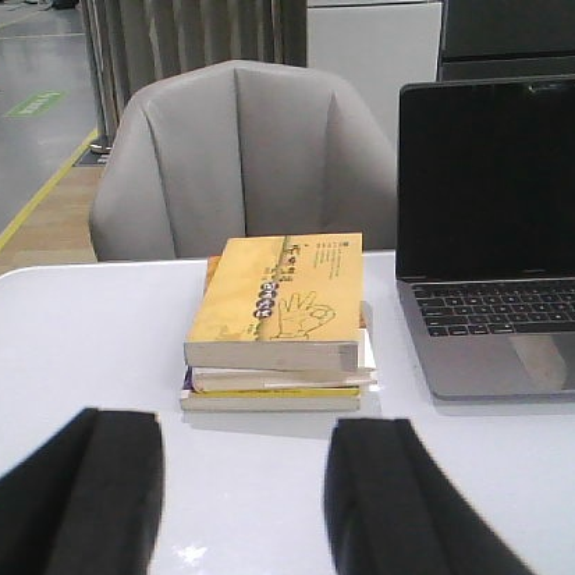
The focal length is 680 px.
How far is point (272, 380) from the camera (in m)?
0.580
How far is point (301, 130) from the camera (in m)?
1.056
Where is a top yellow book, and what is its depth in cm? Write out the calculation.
Position in the image: (281, 300)
Edges: (202, 301), (359, 301)
Span in pixels = 359 - 202 = 157 px
True span ≈ 14.4 cm
Distance from the camera = focal length × true span / span in pixels = 680 × 14.4 / 157 = 62.4 cm
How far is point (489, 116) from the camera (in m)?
0.693
